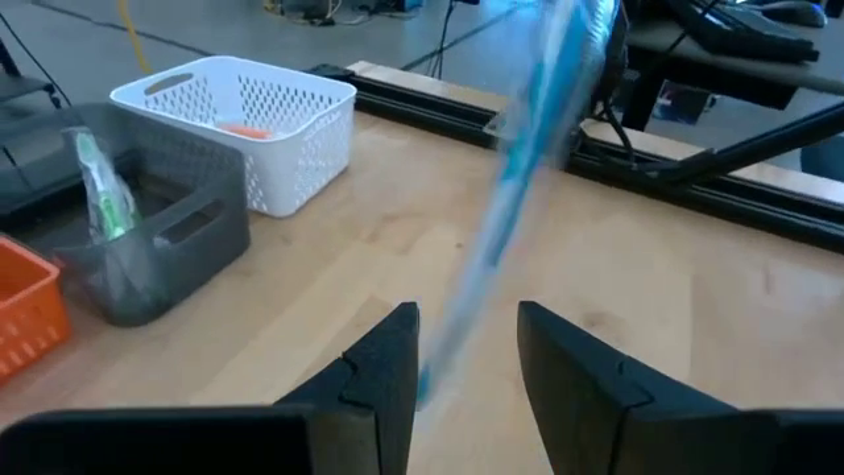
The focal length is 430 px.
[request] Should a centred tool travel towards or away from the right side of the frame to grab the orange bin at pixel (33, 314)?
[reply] away from
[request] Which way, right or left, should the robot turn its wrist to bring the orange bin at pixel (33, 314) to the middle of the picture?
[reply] left
